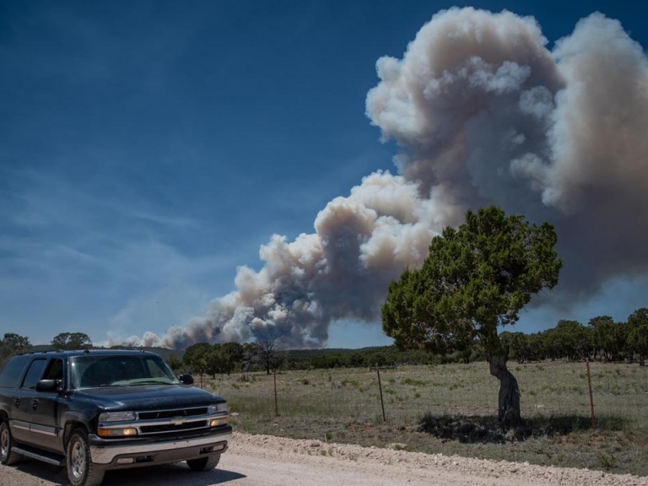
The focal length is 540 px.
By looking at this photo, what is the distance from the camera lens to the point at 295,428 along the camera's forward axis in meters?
18.2

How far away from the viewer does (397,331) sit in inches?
693

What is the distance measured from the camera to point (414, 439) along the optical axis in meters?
15.4

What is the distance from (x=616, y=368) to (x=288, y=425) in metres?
48.6

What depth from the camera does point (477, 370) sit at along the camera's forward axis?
60.8m

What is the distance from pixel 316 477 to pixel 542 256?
10669 mm

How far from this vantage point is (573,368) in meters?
61.2

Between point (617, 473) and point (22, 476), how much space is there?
10781 mm

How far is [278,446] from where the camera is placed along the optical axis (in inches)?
555

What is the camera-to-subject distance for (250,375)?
75749mm

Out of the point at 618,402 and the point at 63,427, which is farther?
the point at 618,402

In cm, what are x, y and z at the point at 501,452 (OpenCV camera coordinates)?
(420, 495, 1249)

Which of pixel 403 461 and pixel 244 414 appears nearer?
pixel 403 461

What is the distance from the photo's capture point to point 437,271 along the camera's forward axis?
1756 cm

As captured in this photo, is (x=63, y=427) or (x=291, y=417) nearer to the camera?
(x=63, y=427)

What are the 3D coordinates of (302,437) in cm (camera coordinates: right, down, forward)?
(-61, 573, 1604)

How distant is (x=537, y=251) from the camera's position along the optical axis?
16.6m

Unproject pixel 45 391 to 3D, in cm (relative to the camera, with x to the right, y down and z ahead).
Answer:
(-456, 246, 932)

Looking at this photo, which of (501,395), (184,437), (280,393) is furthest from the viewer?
(280,393)

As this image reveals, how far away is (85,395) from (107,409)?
0.96 meters

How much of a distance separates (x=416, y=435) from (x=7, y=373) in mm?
10582

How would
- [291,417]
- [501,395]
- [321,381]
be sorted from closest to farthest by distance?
[501,395]
[291,417]
[321,381]

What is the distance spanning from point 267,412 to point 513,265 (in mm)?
12022
